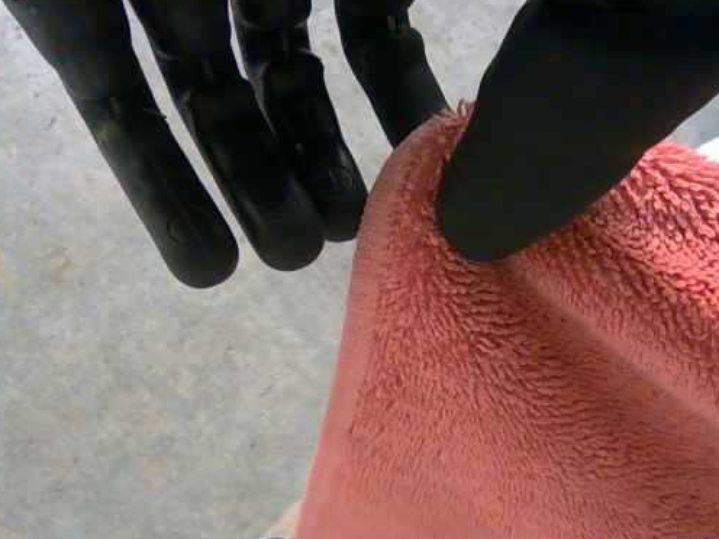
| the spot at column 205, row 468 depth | 676 millimetres |
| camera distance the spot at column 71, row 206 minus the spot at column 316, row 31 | -105 millimetres |
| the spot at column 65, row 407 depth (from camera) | 632 millimetres |
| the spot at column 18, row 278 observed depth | 623 millimetres |
